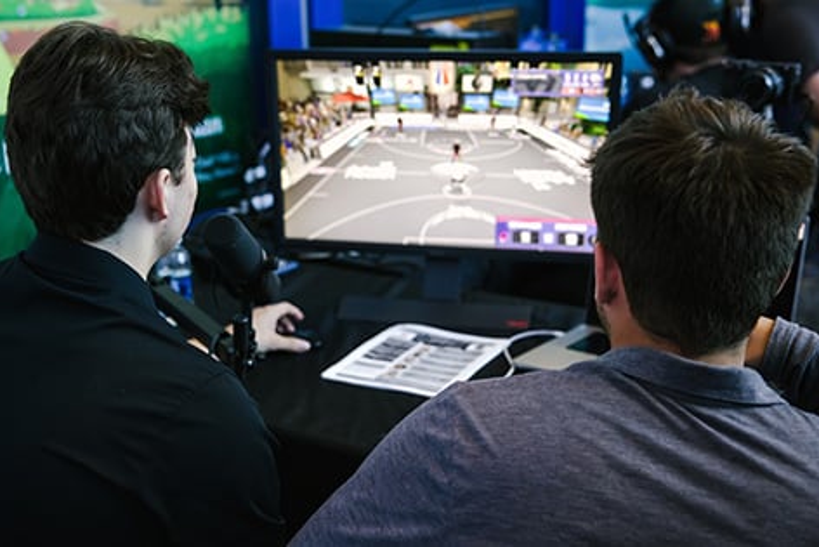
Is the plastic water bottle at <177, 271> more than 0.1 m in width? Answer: No
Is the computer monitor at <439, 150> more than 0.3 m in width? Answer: Yes
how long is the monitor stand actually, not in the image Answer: 0.30 m
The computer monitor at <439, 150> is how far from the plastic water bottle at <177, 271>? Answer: 0.48 m
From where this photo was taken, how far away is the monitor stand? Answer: 2.19 m
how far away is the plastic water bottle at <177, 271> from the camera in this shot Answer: 2.26 m
